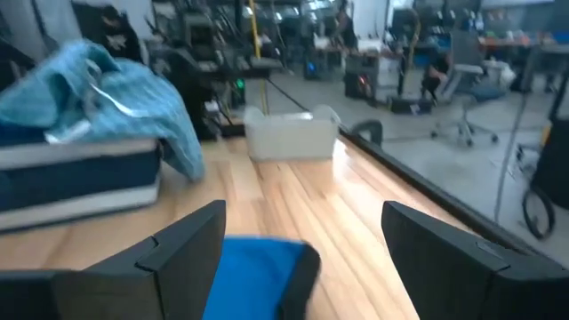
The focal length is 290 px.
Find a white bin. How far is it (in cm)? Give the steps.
Location: (293, 136)
Endpoints: (245, 133), (337, 132)
Size in the image = √((337 − 245)² + (133 − 132)²) = 92 px
Real size ≈ 18.4 cm
Distance from the camera = focal length × real size / size in the image = 290 × 18.4 / 92 = 58.0 cm
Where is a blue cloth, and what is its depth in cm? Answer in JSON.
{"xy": [36, 107], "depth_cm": 31.5}
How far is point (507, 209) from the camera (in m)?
1.92
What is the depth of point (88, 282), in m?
0.04
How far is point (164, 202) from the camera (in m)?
0.45
